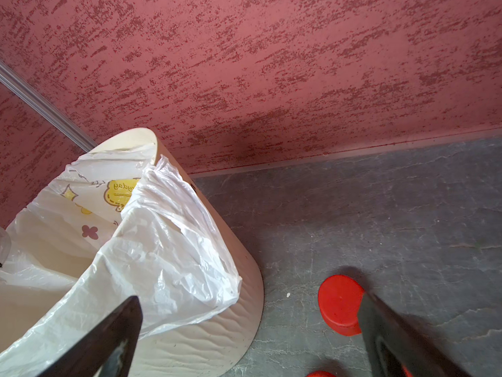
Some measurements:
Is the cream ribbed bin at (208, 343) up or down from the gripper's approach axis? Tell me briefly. It's down in the gripper's frame.
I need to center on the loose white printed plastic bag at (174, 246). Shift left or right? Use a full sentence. Relative to the end effector, the loose white printed plastic bag at (174, 246) falls on the left.
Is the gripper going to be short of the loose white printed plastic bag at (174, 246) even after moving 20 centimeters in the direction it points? no
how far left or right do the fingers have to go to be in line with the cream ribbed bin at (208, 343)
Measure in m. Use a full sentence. Taken left-right from the claw, the cream ribbed bin at (208, 343) is located 0.050 meters to the left.
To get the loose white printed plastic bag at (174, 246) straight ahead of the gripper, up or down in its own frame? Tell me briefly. Shift down.
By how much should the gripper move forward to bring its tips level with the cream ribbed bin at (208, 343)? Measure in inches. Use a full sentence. Measured along the approach axis, the fingertips are short of the cream ribbed bin at (208, 343) by 4.0 inches.
